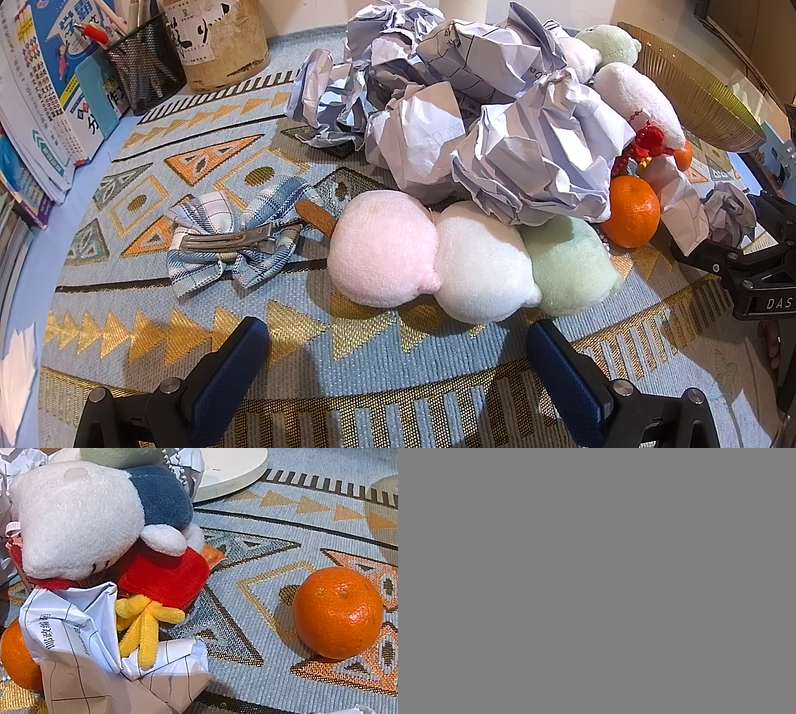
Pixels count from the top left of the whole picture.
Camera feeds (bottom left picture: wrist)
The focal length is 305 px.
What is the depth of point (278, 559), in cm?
17.4
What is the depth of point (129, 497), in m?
0.098
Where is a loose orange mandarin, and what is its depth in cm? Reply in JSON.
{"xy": [337, 613], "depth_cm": 11.5}
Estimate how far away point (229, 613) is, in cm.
15.0
